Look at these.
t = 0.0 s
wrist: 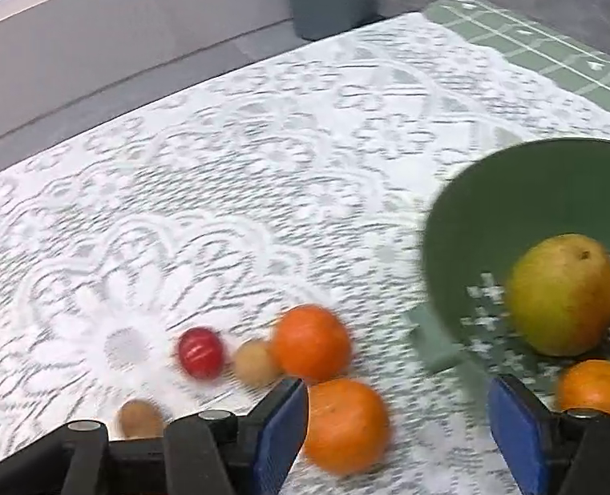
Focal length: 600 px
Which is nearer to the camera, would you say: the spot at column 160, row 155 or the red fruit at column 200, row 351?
red fruit at column 200, row 351
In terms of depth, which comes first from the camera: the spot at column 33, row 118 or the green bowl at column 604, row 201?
green bowl at column 604, row 201
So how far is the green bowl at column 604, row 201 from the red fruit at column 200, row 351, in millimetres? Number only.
255
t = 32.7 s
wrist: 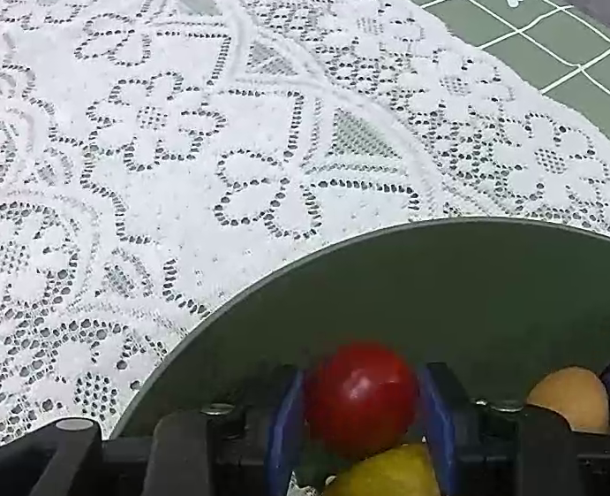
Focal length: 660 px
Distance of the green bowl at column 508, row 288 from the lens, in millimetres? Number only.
176
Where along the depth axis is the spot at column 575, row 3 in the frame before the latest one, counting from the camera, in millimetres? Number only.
1671
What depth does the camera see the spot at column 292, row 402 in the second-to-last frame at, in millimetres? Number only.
130
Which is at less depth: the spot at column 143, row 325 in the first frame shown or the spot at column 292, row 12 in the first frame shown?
spot at column 143, row 325 in the first frame shown
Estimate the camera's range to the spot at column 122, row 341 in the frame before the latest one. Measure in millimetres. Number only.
367
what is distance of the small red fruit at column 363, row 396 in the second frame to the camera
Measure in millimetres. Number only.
149
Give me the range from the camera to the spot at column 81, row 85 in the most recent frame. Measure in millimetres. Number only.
314
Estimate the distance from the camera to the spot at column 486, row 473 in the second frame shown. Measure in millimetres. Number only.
100
